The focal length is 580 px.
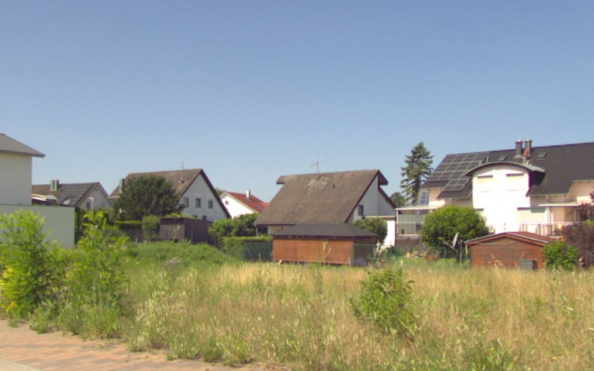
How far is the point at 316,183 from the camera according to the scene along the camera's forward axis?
68923 mm

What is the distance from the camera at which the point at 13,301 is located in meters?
8.68

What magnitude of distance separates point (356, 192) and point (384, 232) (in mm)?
9463

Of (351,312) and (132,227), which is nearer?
(351,312)

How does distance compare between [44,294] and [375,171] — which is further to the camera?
[375,171]

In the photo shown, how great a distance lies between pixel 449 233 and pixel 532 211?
1752 centimetres

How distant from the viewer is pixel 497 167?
52.8 meters

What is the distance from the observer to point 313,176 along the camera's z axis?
232 feet

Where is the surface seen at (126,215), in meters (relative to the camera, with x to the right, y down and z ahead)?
(-17.92, 3.04, 59.60)

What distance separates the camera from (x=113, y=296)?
7599mm

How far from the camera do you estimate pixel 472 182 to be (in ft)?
178

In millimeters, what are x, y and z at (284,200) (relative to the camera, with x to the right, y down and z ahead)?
(-1592, 1729, 68543)

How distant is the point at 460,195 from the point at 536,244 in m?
22.5

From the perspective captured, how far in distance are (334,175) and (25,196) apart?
4066 cm

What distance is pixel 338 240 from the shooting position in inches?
1522

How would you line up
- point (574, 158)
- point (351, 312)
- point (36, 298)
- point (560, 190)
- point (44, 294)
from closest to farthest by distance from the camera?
point (44, 294), point (36, 298), point (351, 312), point (560, 190), point (574, 158)

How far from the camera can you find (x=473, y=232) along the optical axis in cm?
3642

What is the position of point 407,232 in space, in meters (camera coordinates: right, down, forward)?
(9.90, 4.22, 54.30)

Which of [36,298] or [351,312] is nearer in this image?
[36,298]

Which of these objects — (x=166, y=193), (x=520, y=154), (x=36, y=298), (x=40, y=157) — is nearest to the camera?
(x=36, y=298)

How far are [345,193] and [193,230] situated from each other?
25.9 m

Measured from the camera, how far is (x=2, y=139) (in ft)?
119

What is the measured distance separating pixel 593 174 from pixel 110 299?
49531 millimetres
